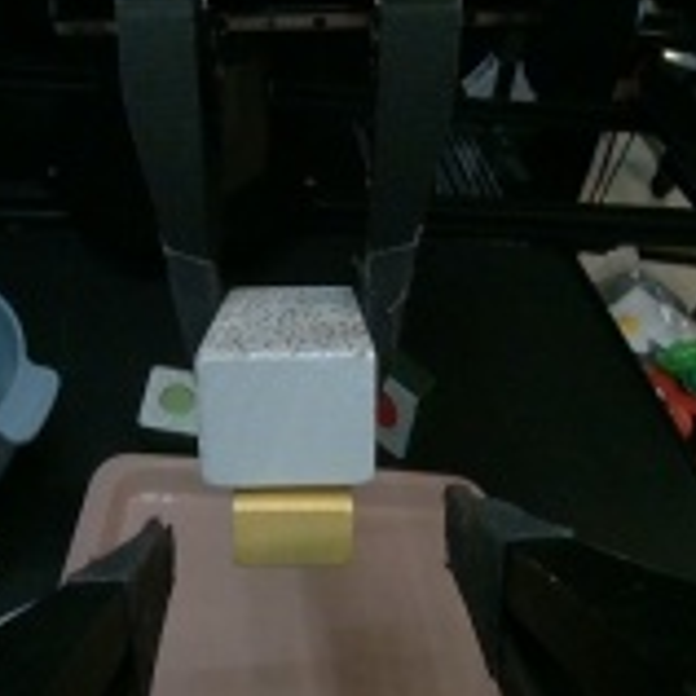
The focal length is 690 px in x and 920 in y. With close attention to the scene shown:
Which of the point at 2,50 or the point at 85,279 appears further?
the point at 2,50

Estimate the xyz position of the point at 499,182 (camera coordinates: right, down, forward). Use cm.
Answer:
(14.4, -11.7, 68.6)

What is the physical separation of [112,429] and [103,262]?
0.442 ft

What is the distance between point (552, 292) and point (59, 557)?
15.84 inches

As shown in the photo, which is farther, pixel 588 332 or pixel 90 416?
pixel 588 332

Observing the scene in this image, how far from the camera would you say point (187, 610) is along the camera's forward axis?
329 mm

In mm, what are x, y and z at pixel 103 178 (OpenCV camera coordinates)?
(-193, -100, 543)

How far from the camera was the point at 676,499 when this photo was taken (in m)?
0.443

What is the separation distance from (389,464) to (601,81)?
558mm

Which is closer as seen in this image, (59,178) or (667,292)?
(59,178)

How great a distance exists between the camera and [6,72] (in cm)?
65.0

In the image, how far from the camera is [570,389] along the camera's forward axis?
0.494m

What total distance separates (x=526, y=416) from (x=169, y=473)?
0.778 ft

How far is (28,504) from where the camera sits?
13.93 inches

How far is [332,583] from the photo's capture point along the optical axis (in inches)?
13.96

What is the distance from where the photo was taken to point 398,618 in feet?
1.142

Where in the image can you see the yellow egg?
(297, 526)

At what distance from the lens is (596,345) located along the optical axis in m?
0.534
